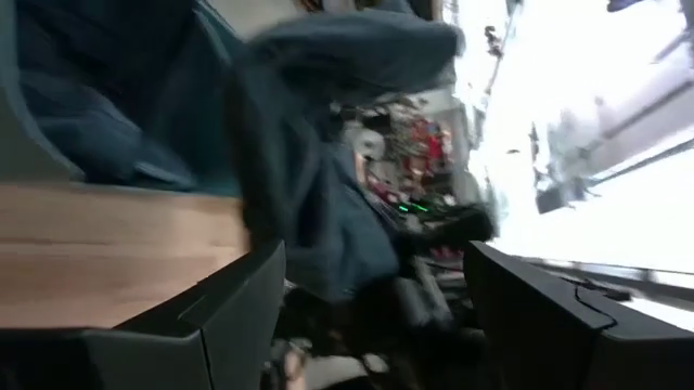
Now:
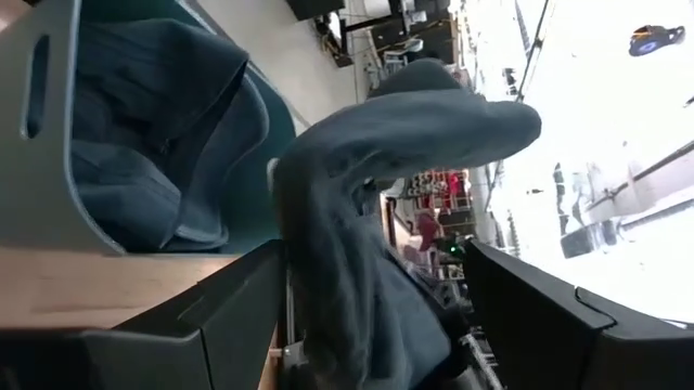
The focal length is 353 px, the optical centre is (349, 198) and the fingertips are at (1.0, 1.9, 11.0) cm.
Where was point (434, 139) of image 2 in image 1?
[347, 41]
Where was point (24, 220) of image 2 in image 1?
out of view
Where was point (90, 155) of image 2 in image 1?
[42, 88]
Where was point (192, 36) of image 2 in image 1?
out of view
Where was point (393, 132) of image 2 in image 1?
[312, 32]
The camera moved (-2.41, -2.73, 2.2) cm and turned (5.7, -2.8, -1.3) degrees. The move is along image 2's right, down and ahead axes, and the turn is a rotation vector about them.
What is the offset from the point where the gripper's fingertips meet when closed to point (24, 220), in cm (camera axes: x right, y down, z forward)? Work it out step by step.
Match in image 1: out of view, so can't triangulate
Estimated depth ≈ 20.0 cm
Right of the camera ≈ -18.7 cm
Down from the camera ≈ 1.3 cm
From the fingertips = (right, down, depth) - fingertips = (-18.7, 1.3, 20.0) - (1.0, 1.9, 11.0) = (-19.7, -0.6, 9.0) cm
Between the fingers? no
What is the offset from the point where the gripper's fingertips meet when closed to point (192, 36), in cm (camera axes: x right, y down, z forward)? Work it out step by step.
Match in image 1: out of view, so can't triangulate
Estimated depth ≈ 26.1 cm
Right of the camera ≈ -11.7 cm
Down from the camera ≈ -12.1 cm
From the fingertips = (right, down, depth) - fingertips = (-11.7, -12.1, 26.1) - (1.0, 1.9, 11.0) = (-12.7, -14.0, 15.1) cm
Between the fingers? no
